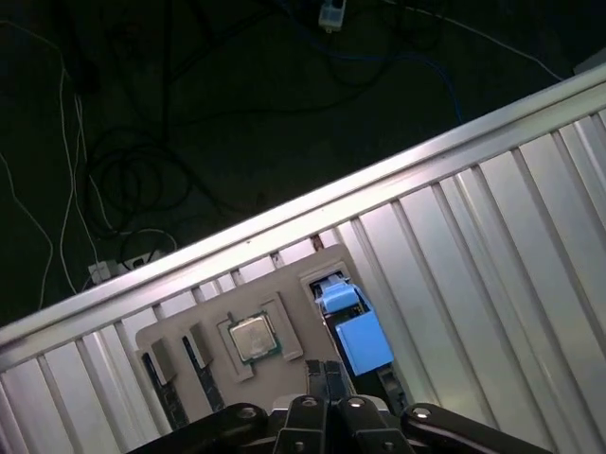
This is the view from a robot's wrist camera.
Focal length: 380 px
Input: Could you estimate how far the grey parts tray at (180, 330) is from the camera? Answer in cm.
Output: approx. 31.8 centimeters
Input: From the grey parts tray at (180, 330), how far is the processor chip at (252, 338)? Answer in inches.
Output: approx. 2.4 inches
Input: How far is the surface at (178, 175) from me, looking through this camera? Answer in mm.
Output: approx. 1198 millimeters
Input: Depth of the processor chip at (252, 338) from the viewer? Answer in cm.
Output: approx. 32.2 centimeters
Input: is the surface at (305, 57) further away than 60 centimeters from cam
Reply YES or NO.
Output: YES
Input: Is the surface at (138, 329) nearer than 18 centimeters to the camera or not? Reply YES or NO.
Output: NO
